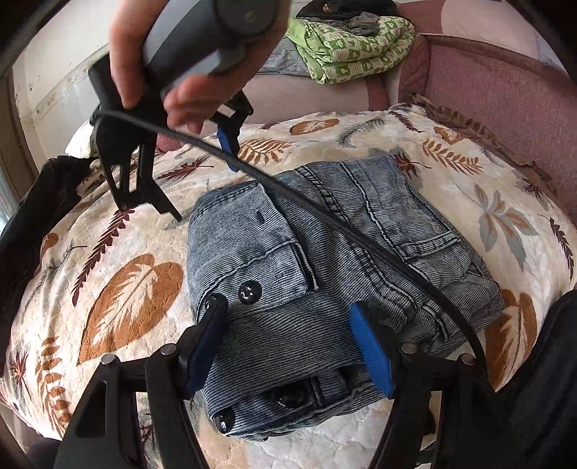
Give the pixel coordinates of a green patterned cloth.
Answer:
(349, 47)

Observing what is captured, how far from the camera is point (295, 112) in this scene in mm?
570

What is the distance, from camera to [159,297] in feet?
0.572

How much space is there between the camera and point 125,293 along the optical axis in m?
0.180

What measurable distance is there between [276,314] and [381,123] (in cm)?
52.6

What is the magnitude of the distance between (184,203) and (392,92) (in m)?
0.771

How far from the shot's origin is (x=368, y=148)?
34.0 centimetres

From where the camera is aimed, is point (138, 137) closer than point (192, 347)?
No

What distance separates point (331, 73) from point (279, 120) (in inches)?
8.34

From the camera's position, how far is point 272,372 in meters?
0.086

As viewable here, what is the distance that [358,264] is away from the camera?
127mm

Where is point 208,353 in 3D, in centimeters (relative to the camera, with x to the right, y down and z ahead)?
(-3.3, 4.4, 8.1)

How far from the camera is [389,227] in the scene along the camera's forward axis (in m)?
0.150

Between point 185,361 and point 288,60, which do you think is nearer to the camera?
point 185,361

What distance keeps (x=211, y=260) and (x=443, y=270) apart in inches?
6.16

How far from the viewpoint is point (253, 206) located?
15.7cm

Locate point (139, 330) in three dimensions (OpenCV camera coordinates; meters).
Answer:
(-0.126, 0.070, 0.149)

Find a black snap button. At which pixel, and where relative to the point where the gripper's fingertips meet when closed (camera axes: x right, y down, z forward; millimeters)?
[249, 293], offset (-21, -10, -11)

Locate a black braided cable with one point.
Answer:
(330, 217)

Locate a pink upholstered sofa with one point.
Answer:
(486, 83)

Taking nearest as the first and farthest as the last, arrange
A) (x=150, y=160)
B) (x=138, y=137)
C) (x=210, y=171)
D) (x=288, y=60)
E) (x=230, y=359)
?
(x=230, y=359), (x=138, y=137), (x=150, y=160), (x=210, y=171), (x=288, y=60)
